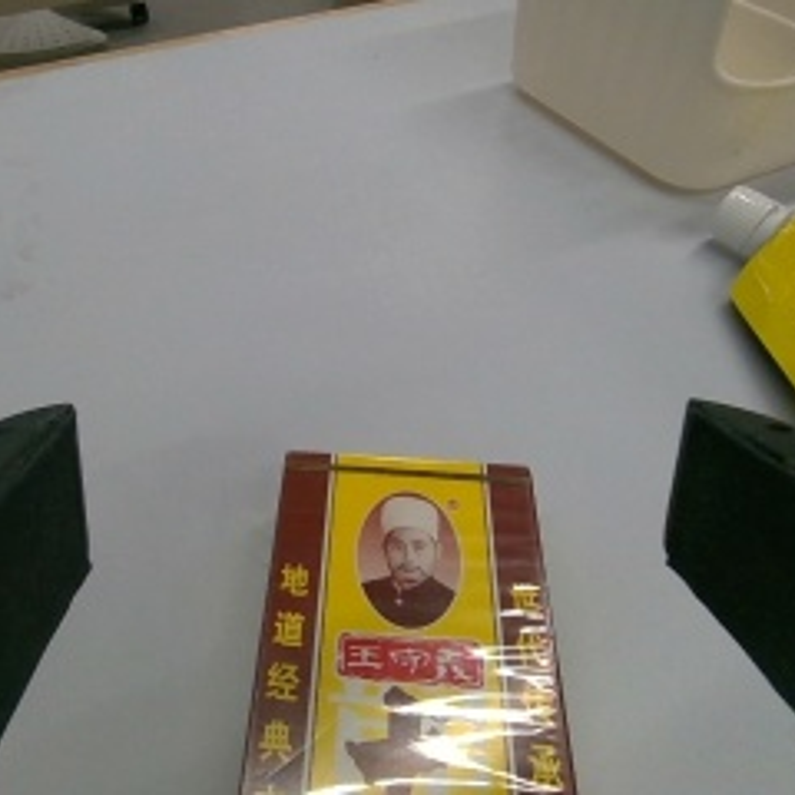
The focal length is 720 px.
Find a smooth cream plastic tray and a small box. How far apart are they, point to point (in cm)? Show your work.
Smooth cream plastic tray: at (717, 87), depth: about 25.4 cm
Small box: at (405, 690), depth: about 13.5 cm
Offset across the image: about 20.9 cm
Depth offset = 25.4 - 13.5 = 11.9 cm
Straight-line distance = sqrt(offset across the image^2 + depth offset^2) = sqrt(20.9^2 + 11.9^2) = 24.1 cm
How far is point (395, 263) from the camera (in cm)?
26.4
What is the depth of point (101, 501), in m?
0.19
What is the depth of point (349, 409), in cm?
21.5
